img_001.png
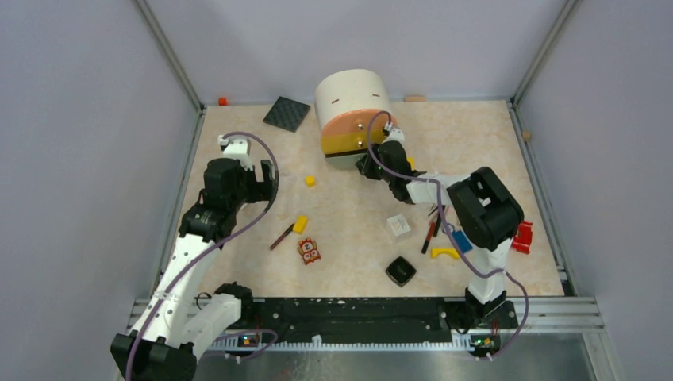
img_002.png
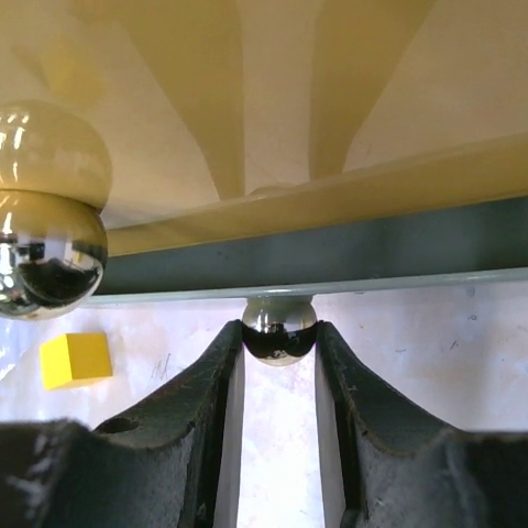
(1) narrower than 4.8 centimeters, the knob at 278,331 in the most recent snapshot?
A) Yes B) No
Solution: A) Yes
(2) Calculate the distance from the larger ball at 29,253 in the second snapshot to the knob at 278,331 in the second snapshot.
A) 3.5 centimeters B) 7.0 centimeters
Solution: B) 7.0 centimeters
